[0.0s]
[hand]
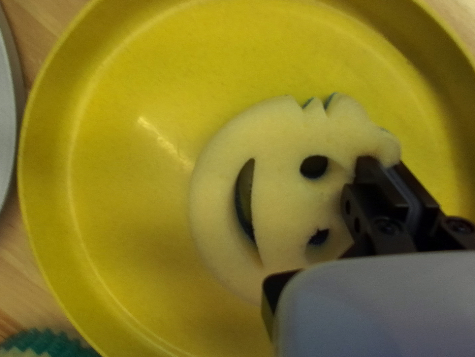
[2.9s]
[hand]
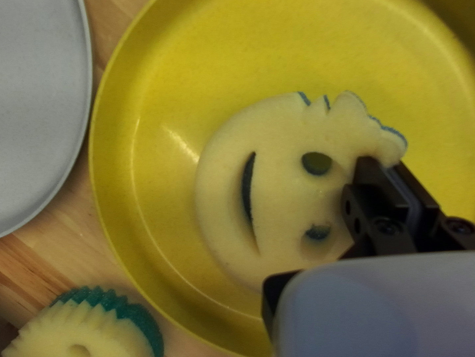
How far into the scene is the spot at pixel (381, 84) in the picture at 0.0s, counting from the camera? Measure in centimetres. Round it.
Around 18 cm.
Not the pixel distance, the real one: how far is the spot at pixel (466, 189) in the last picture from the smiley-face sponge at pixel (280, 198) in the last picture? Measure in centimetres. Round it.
About 12 cm apart.
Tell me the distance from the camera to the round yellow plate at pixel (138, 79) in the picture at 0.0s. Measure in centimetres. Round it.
19 cm.
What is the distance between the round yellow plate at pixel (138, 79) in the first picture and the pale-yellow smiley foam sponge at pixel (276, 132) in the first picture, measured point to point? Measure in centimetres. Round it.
Around 8 cm, point to point.
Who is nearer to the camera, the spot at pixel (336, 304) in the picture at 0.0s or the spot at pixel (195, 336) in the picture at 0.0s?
the spot at pixel (336, 304) in the picture at 0.0s
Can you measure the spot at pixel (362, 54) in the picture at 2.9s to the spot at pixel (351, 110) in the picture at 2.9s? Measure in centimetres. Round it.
It comes to 7 cm.
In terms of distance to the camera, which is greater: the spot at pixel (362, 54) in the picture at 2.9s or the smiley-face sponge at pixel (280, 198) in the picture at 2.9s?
I think the spot at pixel (362, 54) in the picture at 2.9s.
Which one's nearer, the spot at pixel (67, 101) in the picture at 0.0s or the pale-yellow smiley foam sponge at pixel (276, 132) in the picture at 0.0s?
the pale-yellow smiley foam sponge at pixel (276, 132) in the picture at 0.0s
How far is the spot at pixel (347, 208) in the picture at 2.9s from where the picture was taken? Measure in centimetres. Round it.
Around 14 cm.
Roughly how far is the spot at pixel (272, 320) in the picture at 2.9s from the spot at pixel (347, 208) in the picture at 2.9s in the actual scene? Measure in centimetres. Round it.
7 cm
